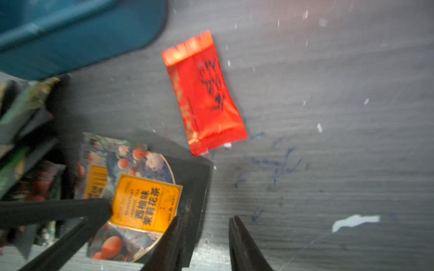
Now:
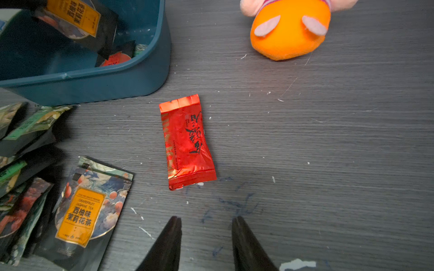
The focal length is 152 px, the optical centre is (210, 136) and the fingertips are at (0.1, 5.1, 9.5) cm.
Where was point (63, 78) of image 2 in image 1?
[35, 32]
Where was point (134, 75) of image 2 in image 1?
[123, 17]
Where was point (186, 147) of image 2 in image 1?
[204, 104]
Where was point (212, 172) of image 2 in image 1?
[240, 130]
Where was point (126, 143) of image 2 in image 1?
[132, 110]
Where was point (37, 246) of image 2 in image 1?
[65, 227]
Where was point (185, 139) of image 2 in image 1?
[202, 93]
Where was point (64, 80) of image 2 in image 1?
[39, 36]
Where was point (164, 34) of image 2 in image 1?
out of view
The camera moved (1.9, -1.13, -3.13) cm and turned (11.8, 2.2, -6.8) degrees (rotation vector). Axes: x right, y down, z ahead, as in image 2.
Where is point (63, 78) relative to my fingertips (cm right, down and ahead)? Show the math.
Same point in image 1: (35, 32)
Lens distortion: small
Without the rotation = (35, 32) rotated by (-11.8, -2.2, 6.8) degrees = (54, 52)
Disparity in y = 52 - 78 = -26 px
Pixels from centre = 52 - 136 = -84 px
Depth = (focal length * move down - pixels from centre * move ahead) / disparity = (152 * (-1.13) - (-84) * (-3.13)) / (-26) = (-171.76 - 262.92) / (-26) = -434.68 / (-26) = 16.7 cm
Right of the camera: about -16.1 cm
Down from the camera: about -6.0 cm
From the fingertips = (right, down, depth) - fingertips = (-16.1, -6.0, 16.7) - (0.1, 5.1, 9.5) = (-16.2, -11.1, 7.2) cm
Would closing now pinch that exact spot? no
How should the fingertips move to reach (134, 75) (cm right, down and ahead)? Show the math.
Same point in image 1: (123, 17)
Lens distortion: small
Without the rotation = (123, 17) rotated by (-11.8, -2.2, 6.8) degrees = (138, 51)
Disparity in y = 51 - 75 = -24 px
Pixels from centre = 51 - 136 = -85 px
Depth = (focal length * move down - pixels from centre * move ahead) / disparity = (152 * (-1.13) - (-85) * (-3.13)) / (-24) = (-171.76 - 266.05) / (-24) = -437.81 / (-24) = 18.2 cm
Right of the camera: about -9.1 cm
Down from the camera: about -6.8 cm
From the fingertips = (right, down, depth) - fingertips = (-9.1, -6.8, 18.2) - (0.1, 5.1, 9.5) = (-9.2, -11.9, 8.7) cm
Would closing now pinch that exact spot? no
